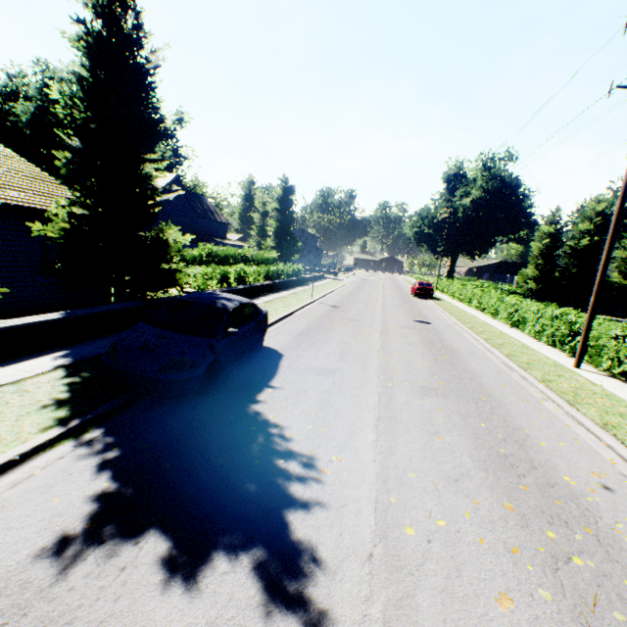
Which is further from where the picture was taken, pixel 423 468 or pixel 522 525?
pixel 423 468

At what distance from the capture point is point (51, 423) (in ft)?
15.0

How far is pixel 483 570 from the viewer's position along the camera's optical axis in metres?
3.17

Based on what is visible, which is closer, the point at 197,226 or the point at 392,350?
the point at 392,350

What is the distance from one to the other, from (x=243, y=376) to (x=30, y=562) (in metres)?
4.69

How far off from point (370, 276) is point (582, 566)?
66674mm

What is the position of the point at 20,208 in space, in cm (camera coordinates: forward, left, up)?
(991, 928, 333)

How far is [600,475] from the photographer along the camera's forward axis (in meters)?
4.82

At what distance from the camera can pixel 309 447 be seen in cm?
489

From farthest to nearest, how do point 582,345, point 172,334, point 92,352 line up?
point 582,345 → point 92,352 → point 172,334

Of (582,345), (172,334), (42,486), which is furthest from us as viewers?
(582,345)

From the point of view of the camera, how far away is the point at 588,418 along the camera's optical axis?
688 cm

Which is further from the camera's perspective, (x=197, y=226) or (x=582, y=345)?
(x=197, y=226)

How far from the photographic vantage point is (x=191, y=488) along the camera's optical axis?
3.81 m

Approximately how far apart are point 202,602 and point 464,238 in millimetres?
58548

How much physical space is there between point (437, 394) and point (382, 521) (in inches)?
178

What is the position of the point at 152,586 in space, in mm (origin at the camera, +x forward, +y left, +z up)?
(2684, 1380, -2336)

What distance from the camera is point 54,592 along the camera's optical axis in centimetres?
256

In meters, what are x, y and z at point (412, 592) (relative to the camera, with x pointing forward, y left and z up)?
(2.88, -0.91, -2.56)

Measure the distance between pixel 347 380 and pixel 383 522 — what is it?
13.9 ft

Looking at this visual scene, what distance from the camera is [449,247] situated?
57.6 metres

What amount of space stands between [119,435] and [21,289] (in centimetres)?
934

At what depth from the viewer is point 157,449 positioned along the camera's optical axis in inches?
175
